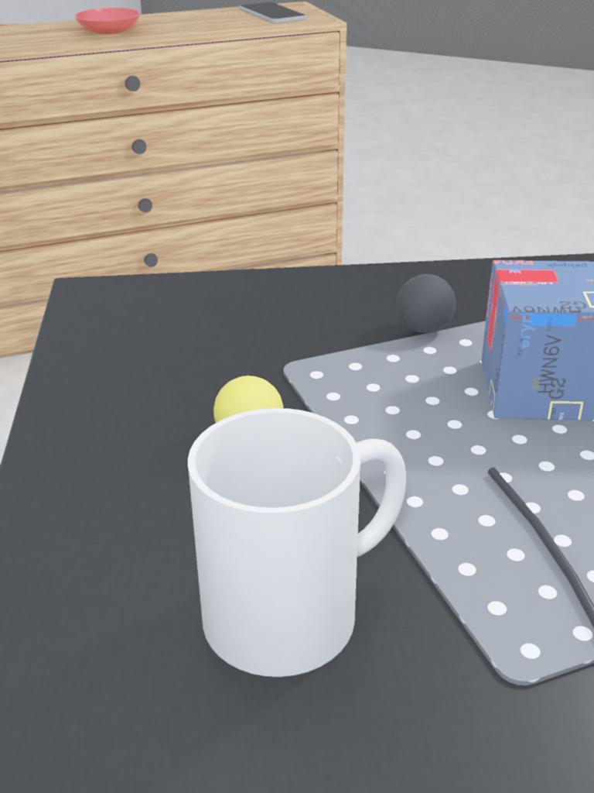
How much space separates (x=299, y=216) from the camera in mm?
1925

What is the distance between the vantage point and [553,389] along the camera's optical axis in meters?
0.584

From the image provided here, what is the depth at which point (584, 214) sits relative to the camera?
2.465 metres

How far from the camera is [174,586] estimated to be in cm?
48.0

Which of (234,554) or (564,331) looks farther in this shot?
(564,331)

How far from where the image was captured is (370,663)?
43.7 centimetres

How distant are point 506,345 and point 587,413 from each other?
7.4 cm

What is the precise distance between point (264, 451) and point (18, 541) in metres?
0.158

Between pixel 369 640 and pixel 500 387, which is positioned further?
pixel 500 387

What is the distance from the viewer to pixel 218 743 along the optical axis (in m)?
0.401

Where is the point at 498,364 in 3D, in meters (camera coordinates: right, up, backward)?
(0.126, 0.020, -0.585)

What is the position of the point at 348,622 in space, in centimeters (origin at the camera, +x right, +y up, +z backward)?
(2.4, -10.7, -44.1)

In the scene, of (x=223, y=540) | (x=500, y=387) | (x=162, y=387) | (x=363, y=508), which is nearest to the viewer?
(x=223, y=540)

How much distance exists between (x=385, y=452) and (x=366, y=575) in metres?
0.080

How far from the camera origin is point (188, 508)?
0.532 metres

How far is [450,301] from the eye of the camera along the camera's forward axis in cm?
67.1

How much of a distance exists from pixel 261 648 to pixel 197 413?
0.222 meters
